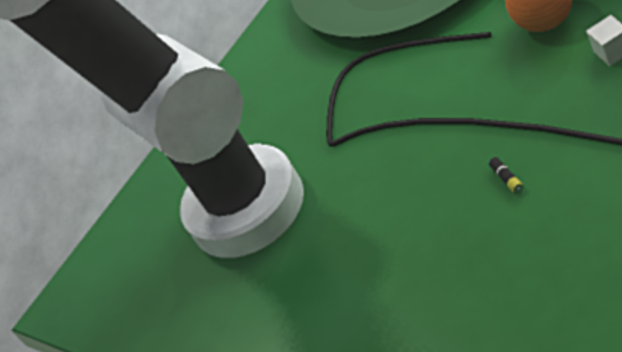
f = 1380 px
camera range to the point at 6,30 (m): 1.51
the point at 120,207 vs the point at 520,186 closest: point at 520,186
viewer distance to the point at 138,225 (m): 1.35
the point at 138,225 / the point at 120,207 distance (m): 0.04
